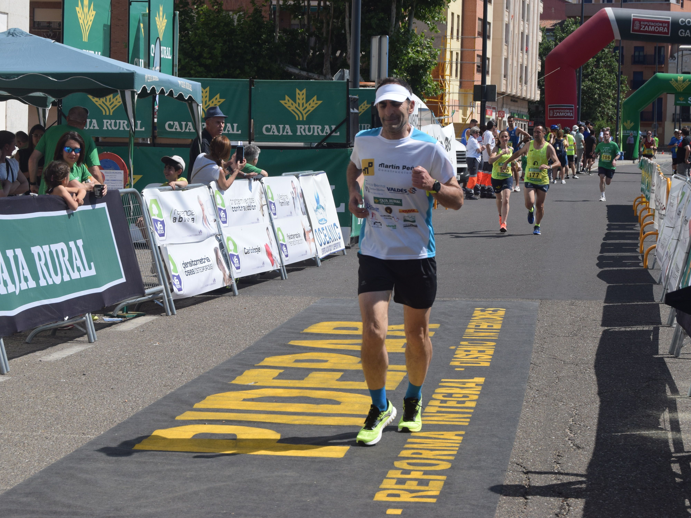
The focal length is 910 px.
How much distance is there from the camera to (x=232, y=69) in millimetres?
37198

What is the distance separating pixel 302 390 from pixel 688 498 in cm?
288

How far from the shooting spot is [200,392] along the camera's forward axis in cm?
645

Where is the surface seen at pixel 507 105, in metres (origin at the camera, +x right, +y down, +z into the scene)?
(13.52, -12.83, 76.12)

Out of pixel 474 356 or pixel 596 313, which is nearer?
pixel 474 356

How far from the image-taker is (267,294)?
35.1ft

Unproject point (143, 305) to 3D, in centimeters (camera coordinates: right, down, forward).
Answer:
(-223, 51, 1005)

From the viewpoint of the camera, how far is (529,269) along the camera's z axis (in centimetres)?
1253

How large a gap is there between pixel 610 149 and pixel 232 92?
39.5ft

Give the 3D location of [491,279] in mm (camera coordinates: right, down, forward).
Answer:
(1859, 266, 11641)

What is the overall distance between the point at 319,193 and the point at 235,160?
98.2 inches

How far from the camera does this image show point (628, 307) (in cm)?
976

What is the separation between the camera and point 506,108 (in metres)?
75.8

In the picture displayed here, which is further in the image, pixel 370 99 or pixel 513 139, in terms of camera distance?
pixel 513 139

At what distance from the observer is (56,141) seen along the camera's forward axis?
10376 mm

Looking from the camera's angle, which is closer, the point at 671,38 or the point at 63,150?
the point at 63,150

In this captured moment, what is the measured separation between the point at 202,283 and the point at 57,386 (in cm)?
341

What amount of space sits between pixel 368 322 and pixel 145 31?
11824mm

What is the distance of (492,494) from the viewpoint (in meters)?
4.45

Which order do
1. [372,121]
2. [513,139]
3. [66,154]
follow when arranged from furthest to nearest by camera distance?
[513,139], [372,121], [66,154]

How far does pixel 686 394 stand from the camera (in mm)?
6433

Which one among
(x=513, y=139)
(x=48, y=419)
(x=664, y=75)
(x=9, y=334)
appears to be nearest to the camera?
(x=48, y=419)

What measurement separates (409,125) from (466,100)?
60693 mm
